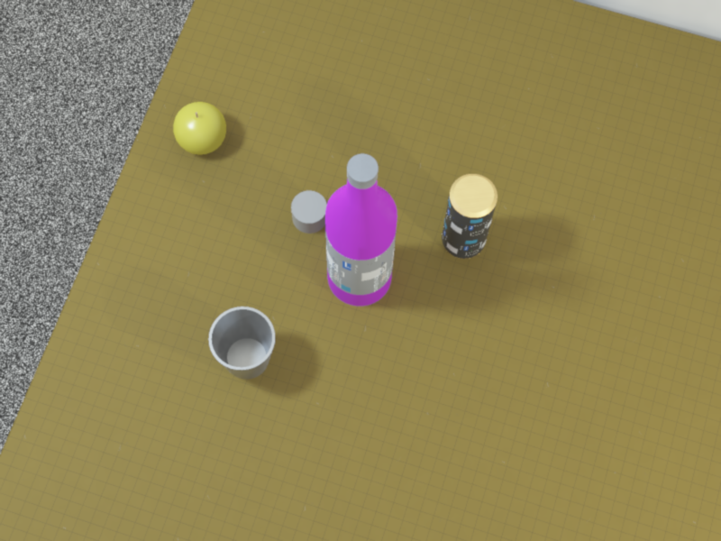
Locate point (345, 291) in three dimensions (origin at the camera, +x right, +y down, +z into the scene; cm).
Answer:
(-1.7, 2.4, 146.6)

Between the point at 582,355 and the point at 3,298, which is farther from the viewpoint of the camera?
the point at 3,298

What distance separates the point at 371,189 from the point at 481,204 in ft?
0.63

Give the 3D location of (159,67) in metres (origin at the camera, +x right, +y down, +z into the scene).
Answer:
(-0.403, -0.408, 2.559)

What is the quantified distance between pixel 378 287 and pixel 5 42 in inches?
55.87

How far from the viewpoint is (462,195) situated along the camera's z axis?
1408 millimetres

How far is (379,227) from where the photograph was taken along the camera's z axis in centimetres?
131.7

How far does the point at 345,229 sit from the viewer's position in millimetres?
1316

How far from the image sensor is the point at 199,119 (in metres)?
1.52

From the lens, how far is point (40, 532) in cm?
140.6

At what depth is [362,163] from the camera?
1.24 meters

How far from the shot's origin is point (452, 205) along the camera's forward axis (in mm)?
1408

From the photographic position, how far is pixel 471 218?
140.6cm

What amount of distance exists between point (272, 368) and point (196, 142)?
0.941 feet

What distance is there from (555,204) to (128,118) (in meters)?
1.21

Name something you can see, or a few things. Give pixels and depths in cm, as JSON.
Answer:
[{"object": "cylinder", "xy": [308, 212], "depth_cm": 151.1}, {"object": "can", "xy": [469, 215], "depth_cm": 140.3}]

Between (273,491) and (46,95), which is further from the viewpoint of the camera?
(46,95)

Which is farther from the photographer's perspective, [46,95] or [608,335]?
[46,95]
